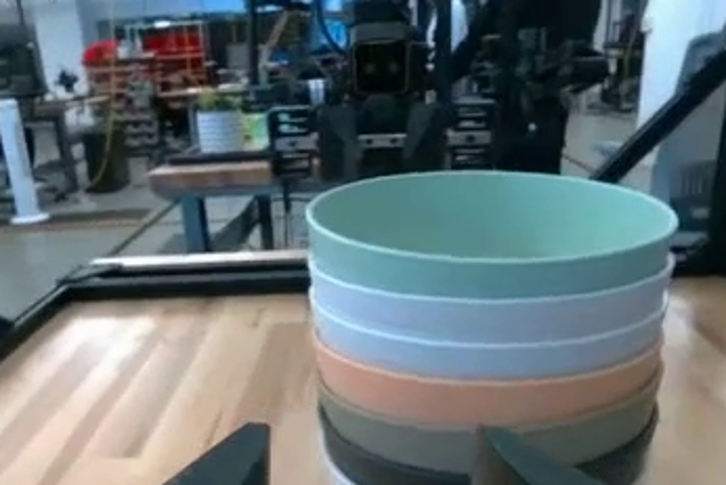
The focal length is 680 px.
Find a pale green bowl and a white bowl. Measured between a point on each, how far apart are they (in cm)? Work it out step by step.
Pale green bowl: pixel (477, 234), depth ~ 35.4 cm
White bowl: pixel (439, 318), depth ~ 23.3 cm
Offset in the image plane ~ 6.3 cm
Depth offset = 35.4 - 23.3 = 12.1 cm
Total distance = sqrt(offset in the image plane**2 + depth offset**2) = sqrt(6.3**2 + 12.1**2) = 13.6 cm
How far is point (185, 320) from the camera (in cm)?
71.6
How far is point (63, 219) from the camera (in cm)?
538.9
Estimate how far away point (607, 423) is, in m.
0.26
